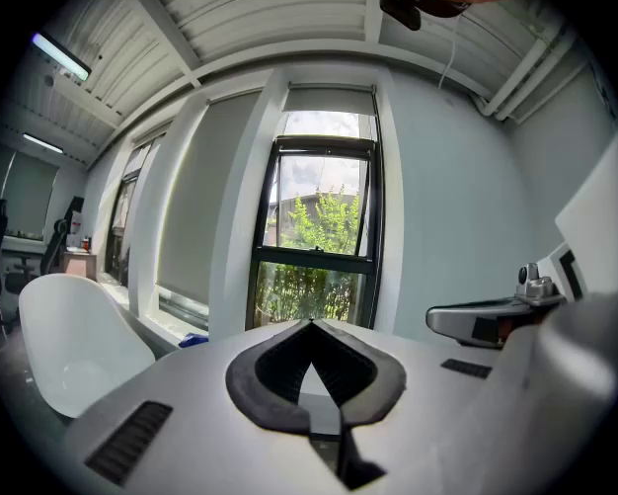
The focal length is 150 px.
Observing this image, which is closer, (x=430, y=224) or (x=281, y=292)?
(x=430, y=224)

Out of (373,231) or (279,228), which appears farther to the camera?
(279,228)

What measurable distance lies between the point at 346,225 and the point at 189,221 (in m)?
1.116

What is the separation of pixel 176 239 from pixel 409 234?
1.454 m

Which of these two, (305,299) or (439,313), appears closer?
(439,313)

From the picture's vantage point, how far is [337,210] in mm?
1032

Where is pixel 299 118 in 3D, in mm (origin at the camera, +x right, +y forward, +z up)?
(-89, 1119, 1187)

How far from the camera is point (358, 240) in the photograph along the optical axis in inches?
39.51

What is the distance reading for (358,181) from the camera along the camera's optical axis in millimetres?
1024

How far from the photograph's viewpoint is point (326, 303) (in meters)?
1.005

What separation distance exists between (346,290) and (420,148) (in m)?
0.972

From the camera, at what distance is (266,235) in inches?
39.14

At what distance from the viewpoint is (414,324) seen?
538 mm

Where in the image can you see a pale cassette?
(329,100)

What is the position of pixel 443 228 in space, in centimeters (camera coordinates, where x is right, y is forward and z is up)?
(62.2, 55.1, 8.6)

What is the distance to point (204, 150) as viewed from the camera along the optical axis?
93.2 cm

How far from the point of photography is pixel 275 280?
1.045 metres

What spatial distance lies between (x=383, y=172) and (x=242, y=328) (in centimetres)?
131.3
